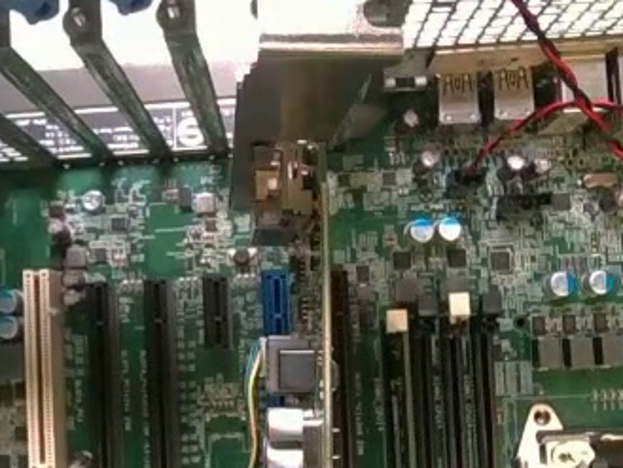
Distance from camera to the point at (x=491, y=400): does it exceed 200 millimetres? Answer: yes
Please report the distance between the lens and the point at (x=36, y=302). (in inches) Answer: 9.6 inches
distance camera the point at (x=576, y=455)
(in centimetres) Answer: 25.3 centimetres
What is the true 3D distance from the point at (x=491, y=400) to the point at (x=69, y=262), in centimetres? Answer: 15.3 centimetres
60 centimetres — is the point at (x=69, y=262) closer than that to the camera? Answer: yes
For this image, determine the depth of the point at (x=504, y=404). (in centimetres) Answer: 26.0 centimetres
